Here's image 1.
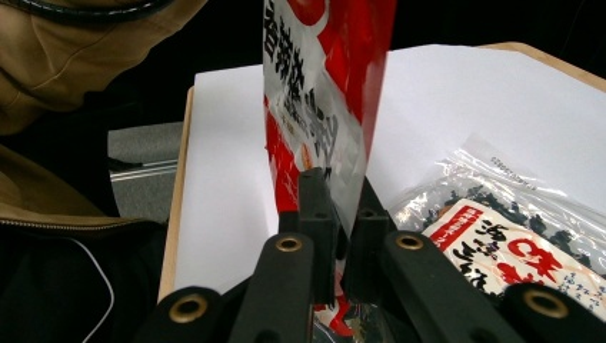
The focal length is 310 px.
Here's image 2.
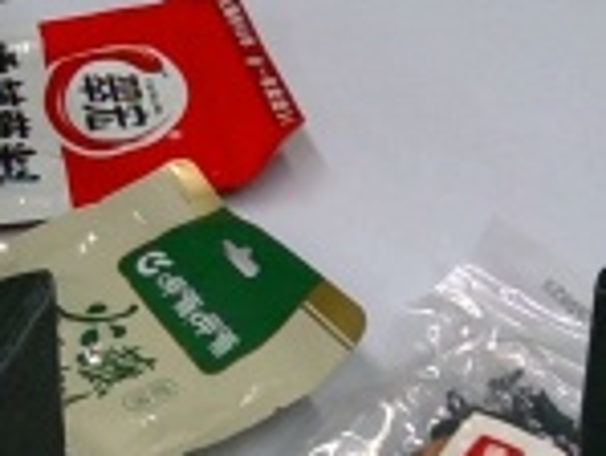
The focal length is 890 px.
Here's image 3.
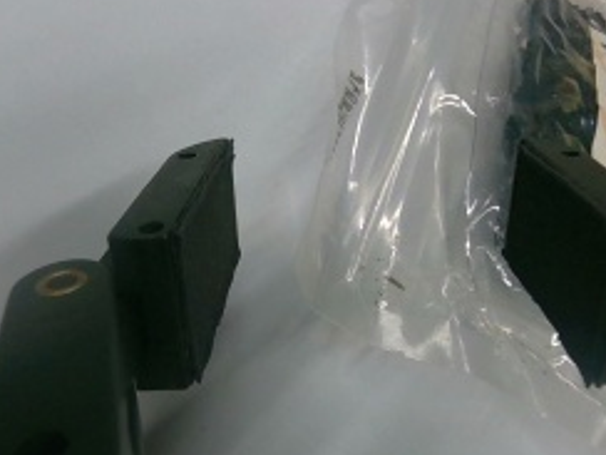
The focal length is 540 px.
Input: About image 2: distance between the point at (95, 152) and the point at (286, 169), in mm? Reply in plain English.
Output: From the point at (95, 152) to the point at (286, 169) it is 80 mm.
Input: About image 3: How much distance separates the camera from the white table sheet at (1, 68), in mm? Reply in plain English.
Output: The white table sheet at (1, 68) is at a depth of 120 mm.
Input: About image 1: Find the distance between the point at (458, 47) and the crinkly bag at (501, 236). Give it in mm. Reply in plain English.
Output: The point at (458, 47) and the crinkly bag at (501, 236) are 409 mm apart.
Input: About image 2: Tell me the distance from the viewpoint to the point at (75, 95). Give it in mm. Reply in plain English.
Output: The scene depth at the point at (75, 95) is 397 mm.
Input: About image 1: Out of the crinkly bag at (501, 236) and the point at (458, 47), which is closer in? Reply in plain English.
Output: Of the two, the crinkly bag at (501, 236) and the point at (458, 47), the one nearest the camera is the crinkly bag at (501, 236).
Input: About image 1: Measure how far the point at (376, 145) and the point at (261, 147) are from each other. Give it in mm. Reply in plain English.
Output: The 3D distance between the point at (376, 145) and the point at (261, 147) comes to 120 mm.
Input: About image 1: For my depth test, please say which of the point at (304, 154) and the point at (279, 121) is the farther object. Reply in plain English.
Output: Measured from the camera, the farther of the point at (304, 154) and the point at (279, 121) is the point at (279, 121).
